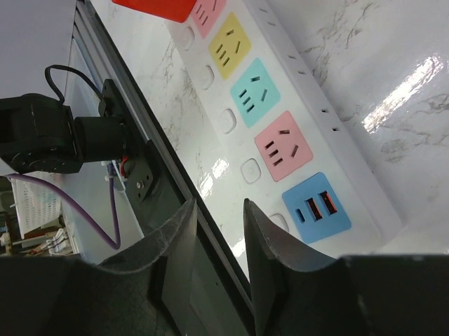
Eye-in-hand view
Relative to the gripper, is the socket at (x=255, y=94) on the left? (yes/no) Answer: no
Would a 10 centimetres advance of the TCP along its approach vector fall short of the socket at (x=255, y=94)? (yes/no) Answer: no
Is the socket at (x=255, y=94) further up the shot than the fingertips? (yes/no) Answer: yes
